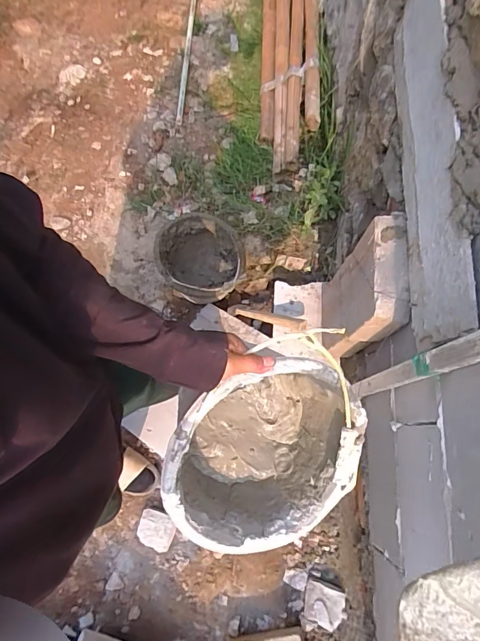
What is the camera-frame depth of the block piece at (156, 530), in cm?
119.1
